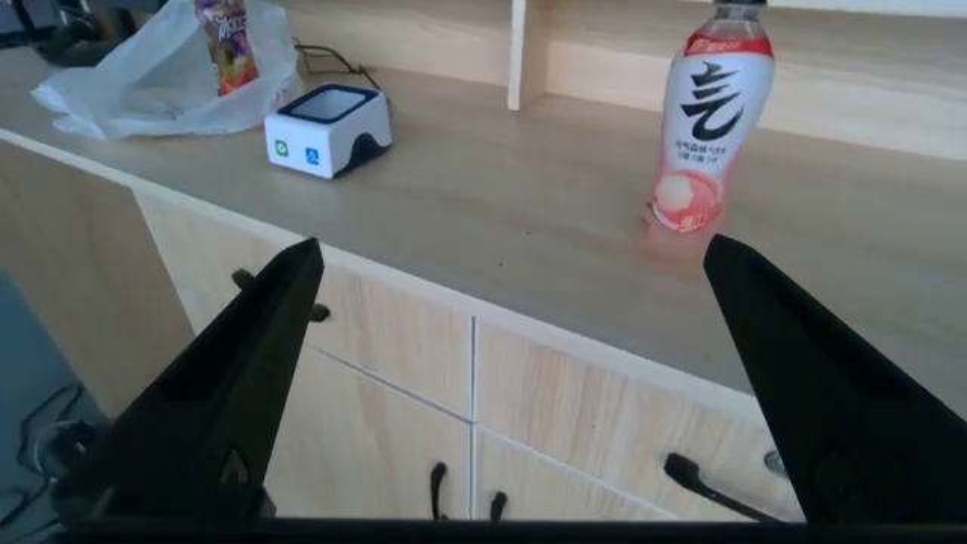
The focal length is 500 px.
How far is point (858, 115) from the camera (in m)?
0.60
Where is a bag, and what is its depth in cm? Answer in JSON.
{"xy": [145, 92], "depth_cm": 74.3}
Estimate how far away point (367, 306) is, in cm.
44.8
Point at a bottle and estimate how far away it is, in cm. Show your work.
Location: (719, 74)
Opposite edges: (666, 111), (753, 127)
Size in pixels = sqrt((753 - 666)^2 + (127 - 111)^2) = 88 px
True size ≈ 5.8 cm
Depth = focal length * true size / size in pixels = 500 * 5.8 / 88 = 33.0 cm
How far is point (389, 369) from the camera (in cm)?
48.8
